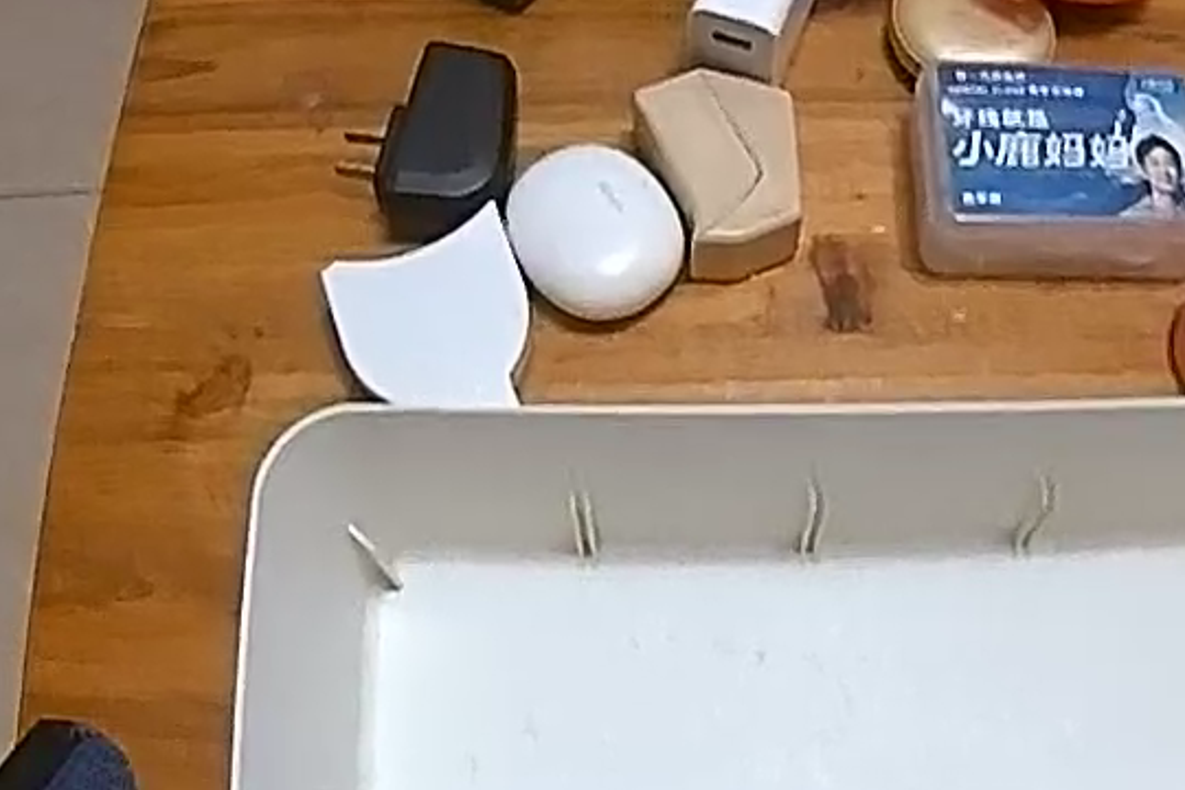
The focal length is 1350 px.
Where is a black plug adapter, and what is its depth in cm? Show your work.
Position in the image: (446, 137)
Edge pixels: (379, 141), (517, 147)
Size in pixels = √((517 − 379)² + (147 − 141)²) = 138 px
Actual size ≈ 4.0 cm
Distance from the camera = focal length × actual size ÷ size in pixels = 1350 × 4.0 ÷ 138 = 39.1 cm
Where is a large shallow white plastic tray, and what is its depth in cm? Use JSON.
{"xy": [916, 464], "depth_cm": 30.6}
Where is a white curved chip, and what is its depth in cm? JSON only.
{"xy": [429, 321], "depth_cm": 35.6}
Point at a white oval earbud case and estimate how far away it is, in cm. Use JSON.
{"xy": [595, 233], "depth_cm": 36.8}
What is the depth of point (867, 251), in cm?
39.0
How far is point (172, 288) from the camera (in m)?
0.384
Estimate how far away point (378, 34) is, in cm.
42.3
